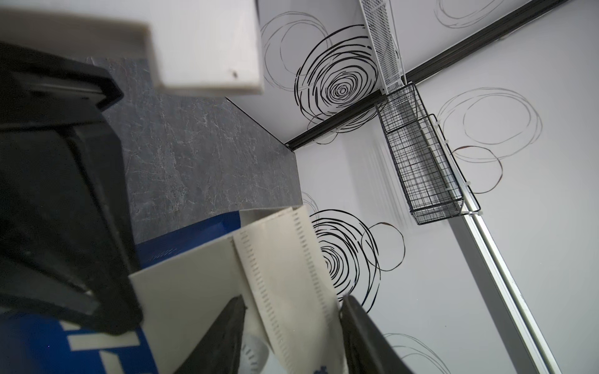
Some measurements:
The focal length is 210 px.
fingertip distance (the white closure strip seen at x=290, y=282)	0.7 inches
